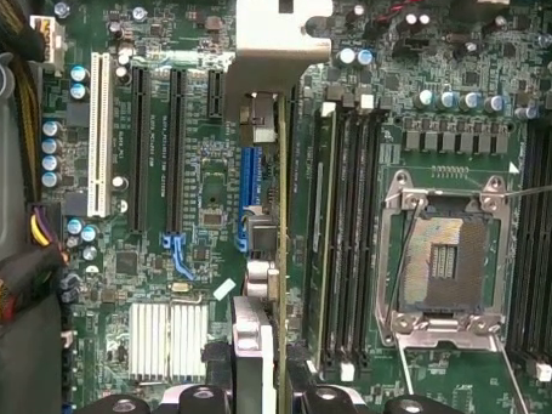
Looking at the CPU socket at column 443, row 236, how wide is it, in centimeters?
Something like 7.7 centimeters.
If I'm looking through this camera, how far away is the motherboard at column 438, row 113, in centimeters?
Maybe 27.0 centimeters.
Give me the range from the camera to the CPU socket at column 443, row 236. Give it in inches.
Roughly 10.8 inches.
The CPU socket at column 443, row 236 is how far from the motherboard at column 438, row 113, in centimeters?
My estimate is 7.0 centimeters.
